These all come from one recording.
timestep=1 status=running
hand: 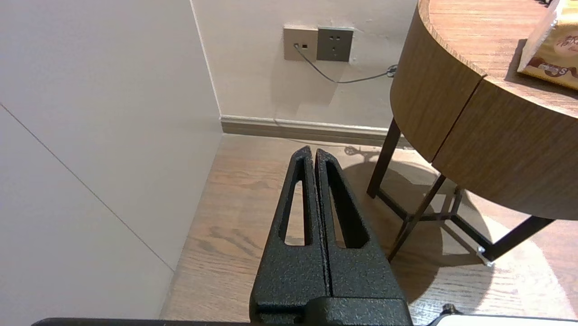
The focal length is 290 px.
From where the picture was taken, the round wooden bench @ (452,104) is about 358 millimetres away.
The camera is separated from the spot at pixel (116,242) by 556 millimetres.
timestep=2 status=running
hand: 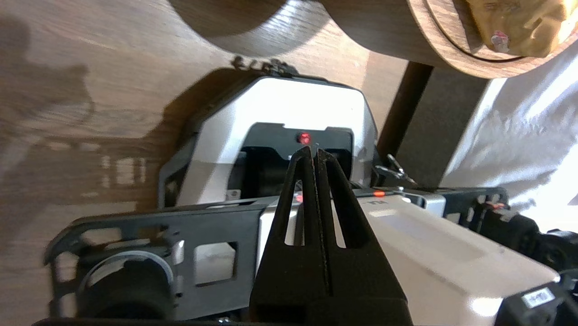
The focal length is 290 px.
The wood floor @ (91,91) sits 715 millimetres from the camera.
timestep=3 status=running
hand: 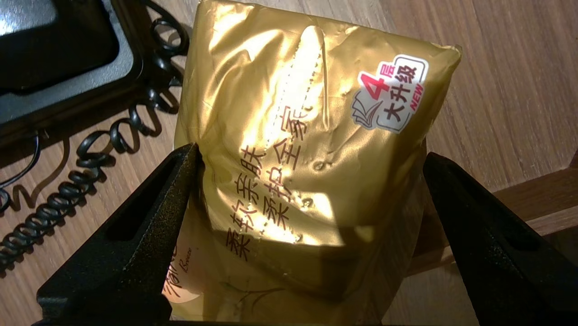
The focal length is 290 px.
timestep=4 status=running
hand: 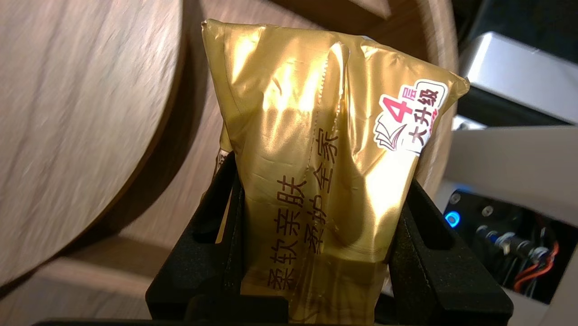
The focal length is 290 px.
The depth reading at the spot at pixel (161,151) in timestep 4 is 270 millimetres.
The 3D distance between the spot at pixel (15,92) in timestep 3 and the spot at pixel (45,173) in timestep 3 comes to 65 millimetres.
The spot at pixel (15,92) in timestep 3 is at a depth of 143 millimetres.
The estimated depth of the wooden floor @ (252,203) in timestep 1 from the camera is 954 millimetres.
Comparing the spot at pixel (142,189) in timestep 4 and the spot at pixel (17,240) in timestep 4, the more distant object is the spot at pixel (142,189) in timestep 4.
